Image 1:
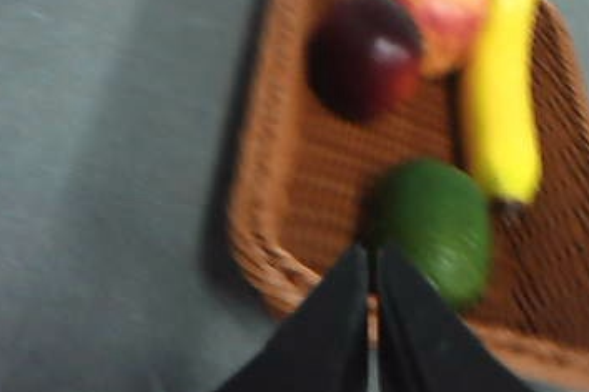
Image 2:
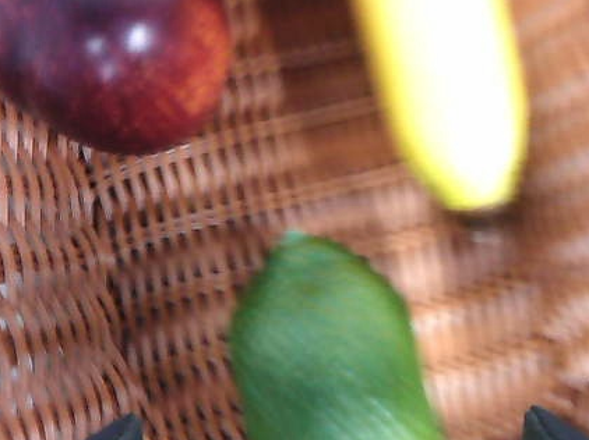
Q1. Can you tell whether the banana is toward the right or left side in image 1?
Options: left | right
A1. right

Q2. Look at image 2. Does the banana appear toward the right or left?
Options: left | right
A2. right

